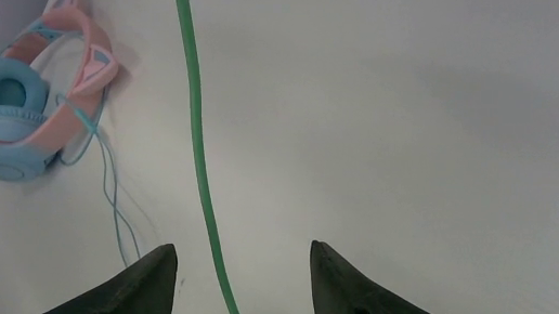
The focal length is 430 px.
In image coordinates where y increases downward, which object has the bigger y value: the padded ear cup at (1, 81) or the cat-ear headphones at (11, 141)?
the cat-ear headphones
From the camera's view, which way should the gripper move to get away from the padded ear cup: right or left?
right
If the image is read out row by row starting from the top, is the cat-ear headphones reached before the padded ear cup?
no
If only the cat-ear headphones can be moved, which way, right or left, should it go in the camera image to line up with the gripper?
right
